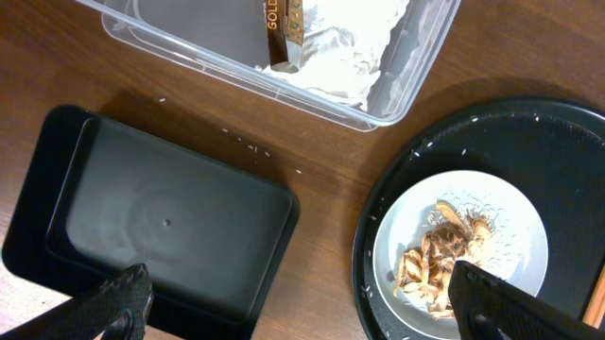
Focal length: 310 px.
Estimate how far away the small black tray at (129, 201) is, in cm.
32.2
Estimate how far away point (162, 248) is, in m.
0.350
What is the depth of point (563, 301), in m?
0.349
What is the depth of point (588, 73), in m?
0.338
